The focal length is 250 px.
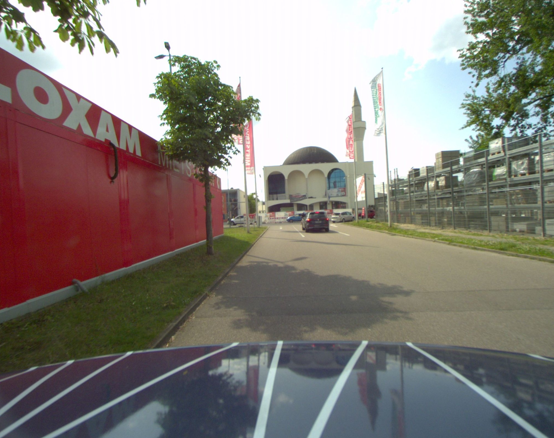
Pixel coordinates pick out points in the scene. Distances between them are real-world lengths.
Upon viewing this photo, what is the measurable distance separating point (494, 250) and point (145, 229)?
1112cm

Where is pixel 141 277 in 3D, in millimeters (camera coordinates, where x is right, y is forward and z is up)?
(-3162, 5919, -1369)

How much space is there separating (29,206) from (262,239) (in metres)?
13.0

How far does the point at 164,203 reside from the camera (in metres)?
7.91

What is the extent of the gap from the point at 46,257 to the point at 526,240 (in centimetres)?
1464

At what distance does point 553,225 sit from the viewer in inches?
380

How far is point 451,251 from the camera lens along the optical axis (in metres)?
9.23

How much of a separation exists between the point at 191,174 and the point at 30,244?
7.10 m

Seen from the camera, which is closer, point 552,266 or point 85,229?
point 85,229

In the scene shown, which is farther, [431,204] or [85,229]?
[431,204]

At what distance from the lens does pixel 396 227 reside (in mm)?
18151

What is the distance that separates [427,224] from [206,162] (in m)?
16.7

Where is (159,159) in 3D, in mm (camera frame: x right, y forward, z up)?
(-3581, 7719, 1820)

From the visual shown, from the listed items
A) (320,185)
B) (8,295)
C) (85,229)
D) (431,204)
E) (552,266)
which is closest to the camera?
(8,295)

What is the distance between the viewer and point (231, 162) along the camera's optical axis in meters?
8.43

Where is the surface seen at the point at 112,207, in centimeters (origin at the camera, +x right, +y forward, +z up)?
(-358, 552, 26)

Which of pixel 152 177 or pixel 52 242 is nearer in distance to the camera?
pixel 52 242

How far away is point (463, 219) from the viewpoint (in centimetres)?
1422

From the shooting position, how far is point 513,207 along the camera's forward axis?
1091cm

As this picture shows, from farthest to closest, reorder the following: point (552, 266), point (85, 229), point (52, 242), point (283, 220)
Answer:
point (283, 220) > point (552, 266) > point (85, 229) > point (52, 242)

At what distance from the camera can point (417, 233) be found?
14.3m

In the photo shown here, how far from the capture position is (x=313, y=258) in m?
8.73

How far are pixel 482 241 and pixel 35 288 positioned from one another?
13666 mm
